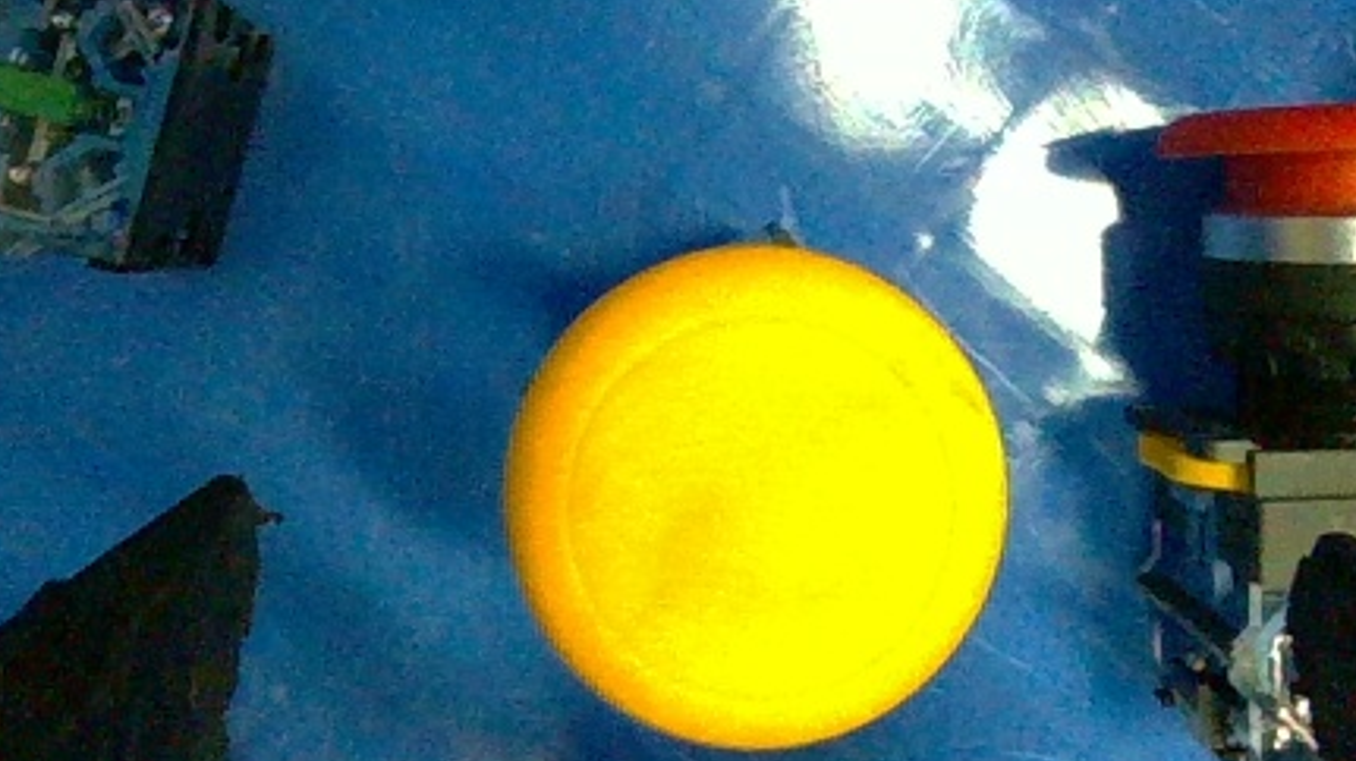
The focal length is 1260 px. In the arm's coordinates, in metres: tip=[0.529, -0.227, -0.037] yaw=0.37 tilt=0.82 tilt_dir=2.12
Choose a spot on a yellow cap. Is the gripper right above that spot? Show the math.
Yellow cap: pixel (753, 488)
Where the gripper would land: (765, 531)
Offset right in the image ≈ 0.000 m
Offset up in the image ≈ 0.001 m
Image right, in the arm's axes = (cos(yaw), sin(yaw)) = (cos(0.37), sin(0.37)) = (0.932, 0.362)
Image up, in the arm's axes = (-sin(yaw), cos(yaw)) = (-0.362, 0.932)
Move = offset right × image right + offset up × image up = 0.000 × (0.932, 0.362) + 0.001 × (-0.362, 0.932) = (0.000, 0.001) m
Goal = tip + move = (0.529, -0.227) + (0.000, 0.001) = (0.529, -0.226) m
Length of the move = √(0.000² + 0.001²) = 0.001 m
Lined up (within 0.02 m)? 0.001 < 0.02, so yes
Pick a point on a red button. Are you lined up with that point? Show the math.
Red button: pixel (1341, 168)
Where the gripper would land: (765, 531)
Offset right in the image ≈ 0.059 m
Offset up in the image ≈ 0.039 m
Image right, in the arm's axes = (cos(yaw), sin(yaw)) = (cos(0.37), sin(0.37)) = (0.932, 0.362)
Image up, in the arm's axes = (-sin(yaw), cos(yaw)) = (-0.362, 0.932)
Move = offset right × image right + offset up × image up = 0.059 × (0.932, 0.362) + 0.039 × (-0.362, 0.932) = (0.041, 0.058) m
Goal = tip + move = (0.529, -0.227) + (0.041, 0.058) = (0.570, -0.169) m
Length of the move = √(0.041² + 0.058²) = 0.071 m
Lined up (within 0.02 m)? 0.071 ≥ 0.02, so no
